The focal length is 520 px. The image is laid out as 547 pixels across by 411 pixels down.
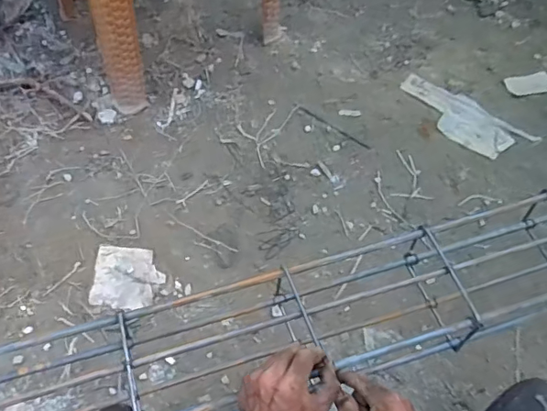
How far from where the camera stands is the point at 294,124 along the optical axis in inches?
44.91

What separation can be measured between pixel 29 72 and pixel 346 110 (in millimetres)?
707

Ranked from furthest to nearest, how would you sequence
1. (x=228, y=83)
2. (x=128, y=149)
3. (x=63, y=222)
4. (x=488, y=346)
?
(x=228, y=83) → (x=128, y=149) → (x=63, y=222) → (x=488, y=346)

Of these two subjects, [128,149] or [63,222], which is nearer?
[63,222]

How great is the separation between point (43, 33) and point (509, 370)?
1.23 m

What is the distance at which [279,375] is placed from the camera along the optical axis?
485mm

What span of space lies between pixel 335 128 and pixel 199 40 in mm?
406

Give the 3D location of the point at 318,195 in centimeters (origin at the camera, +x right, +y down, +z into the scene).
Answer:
(8.7, -1.8, 104.1)

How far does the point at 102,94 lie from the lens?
1.15 m

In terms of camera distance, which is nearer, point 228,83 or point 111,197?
point 111,197

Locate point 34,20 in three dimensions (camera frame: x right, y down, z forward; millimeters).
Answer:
(-591, -454, 1293)

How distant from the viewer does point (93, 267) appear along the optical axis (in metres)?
0.92

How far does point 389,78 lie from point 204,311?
2.280 feet

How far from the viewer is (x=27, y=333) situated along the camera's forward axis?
33.16 inches

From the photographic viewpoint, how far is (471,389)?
82.6cm

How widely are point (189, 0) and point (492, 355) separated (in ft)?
3.50

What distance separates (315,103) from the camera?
117.3 cm

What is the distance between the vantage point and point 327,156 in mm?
1099

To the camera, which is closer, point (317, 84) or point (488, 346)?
point (488, 346)

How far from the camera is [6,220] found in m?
0.96

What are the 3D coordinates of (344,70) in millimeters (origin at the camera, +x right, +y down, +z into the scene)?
(162, -308, 1237)

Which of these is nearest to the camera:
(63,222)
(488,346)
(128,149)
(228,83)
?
(488,346)

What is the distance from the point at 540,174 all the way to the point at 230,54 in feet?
2.35
